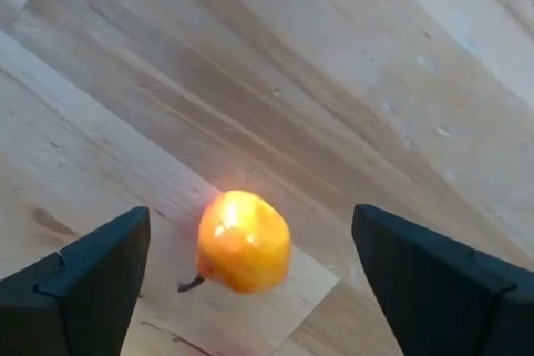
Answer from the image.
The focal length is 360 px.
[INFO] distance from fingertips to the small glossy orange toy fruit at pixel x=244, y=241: 1 cm
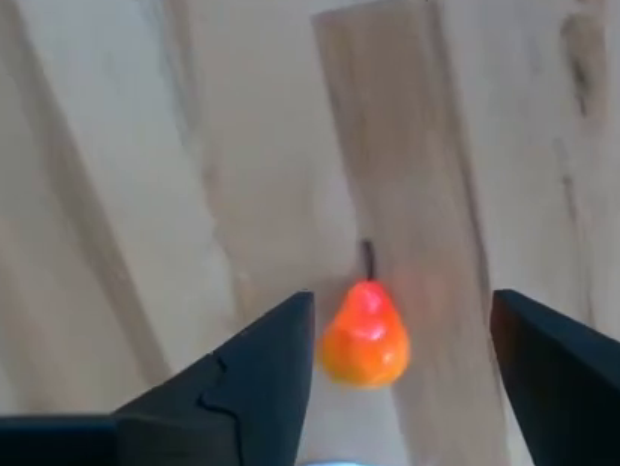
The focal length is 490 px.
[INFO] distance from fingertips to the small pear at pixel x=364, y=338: 6 cm
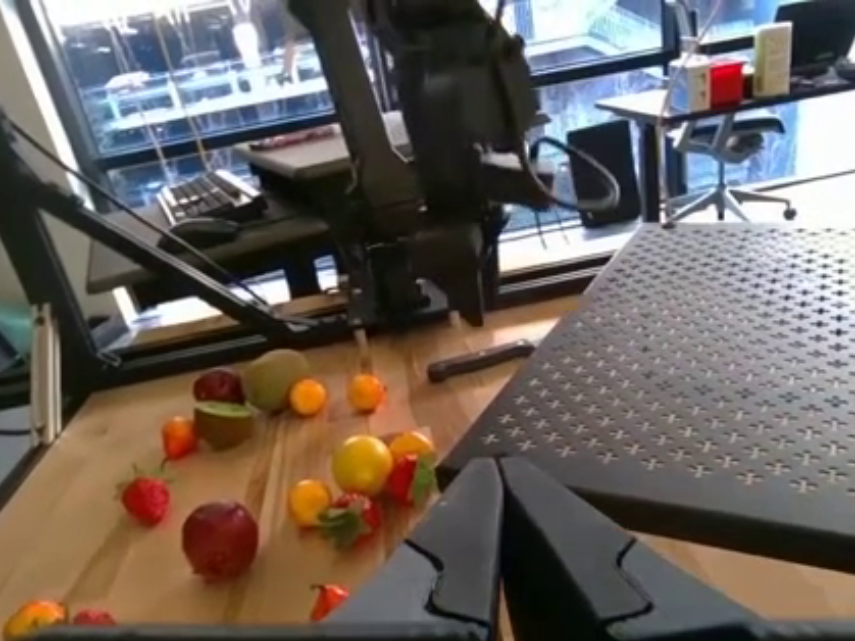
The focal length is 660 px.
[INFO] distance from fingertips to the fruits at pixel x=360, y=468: 36 cm
